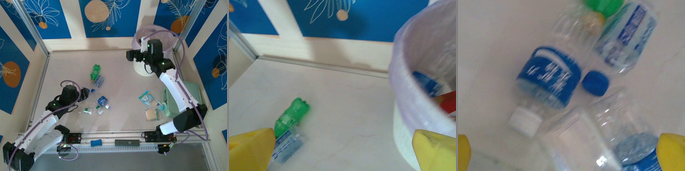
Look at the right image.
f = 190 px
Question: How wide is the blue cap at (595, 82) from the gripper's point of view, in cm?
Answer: 3.1

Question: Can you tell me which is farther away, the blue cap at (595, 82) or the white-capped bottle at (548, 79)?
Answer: blue cap

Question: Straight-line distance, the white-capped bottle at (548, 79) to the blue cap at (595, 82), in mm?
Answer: 70

